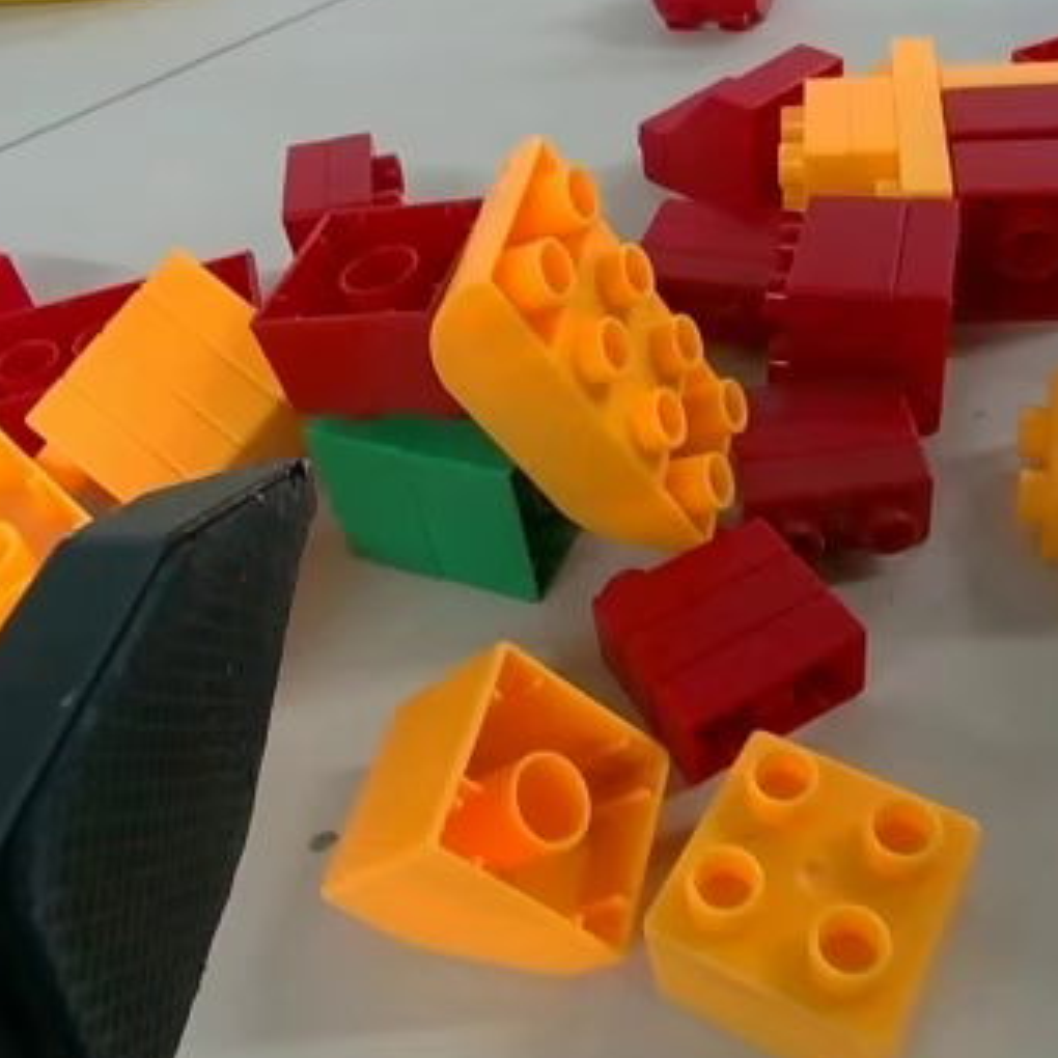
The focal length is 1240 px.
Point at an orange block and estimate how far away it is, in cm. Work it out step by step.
Pixel: (496, 844)
Endpoints: (376, 757), (641, 873)
Span in pixels = sqrt((641 - 376)**2 + (873 - 757)**2) = 289 px
Real span ~ 3.7 cm
Depth = focal length * real span / span in pixels = 1240 * 3.7 / 289 = 15.9 cm
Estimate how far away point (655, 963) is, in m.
0.146
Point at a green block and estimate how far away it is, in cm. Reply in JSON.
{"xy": [427, 496], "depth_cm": 19.5}
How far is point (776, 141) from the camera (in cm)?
26.6
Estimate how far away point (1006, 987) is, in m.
0.146
